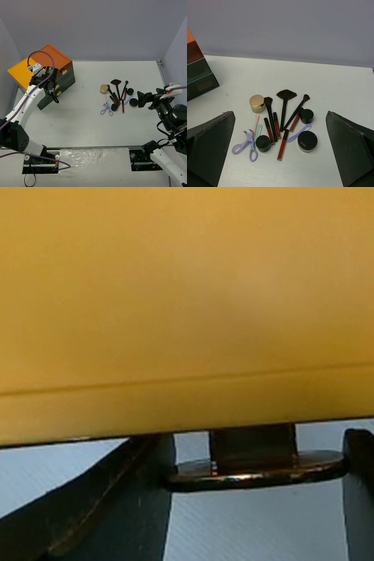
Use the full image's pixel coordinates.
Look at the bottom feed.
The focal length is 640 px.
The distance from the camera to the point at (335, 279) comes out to 9.9 cm.
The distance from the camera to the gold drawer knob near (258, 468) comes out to 12.8 cm.
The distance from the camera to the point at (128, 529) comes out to 10.9 cm.
